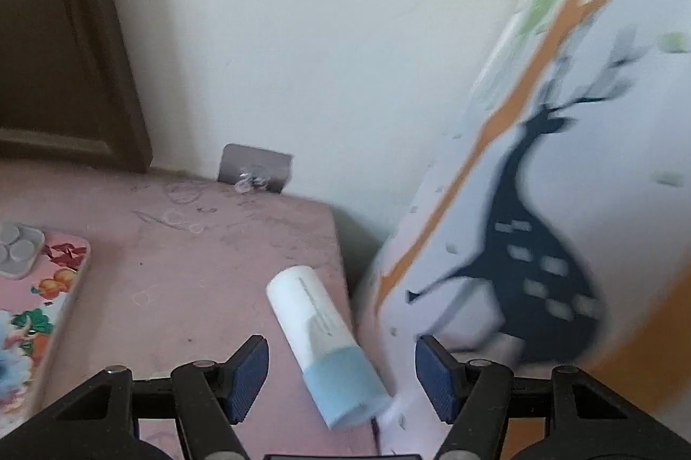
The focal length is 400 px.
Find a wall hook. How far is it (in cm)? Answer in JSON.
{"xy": [256, 170], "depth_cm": 31.1}
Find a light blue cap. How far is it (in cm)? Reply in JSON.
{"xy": [346, 387], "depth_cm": 18.1}
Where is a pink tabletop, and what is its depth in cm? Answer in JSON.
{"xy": [175, 266], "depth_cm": 23.1}
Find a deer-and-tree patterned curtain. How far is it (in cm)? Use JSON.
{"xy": [587, 213], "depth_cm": 9.8}
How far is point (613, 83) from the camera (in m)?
0.091
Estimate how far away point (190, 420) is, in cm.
7.1
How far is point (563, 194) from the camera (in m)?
0.109
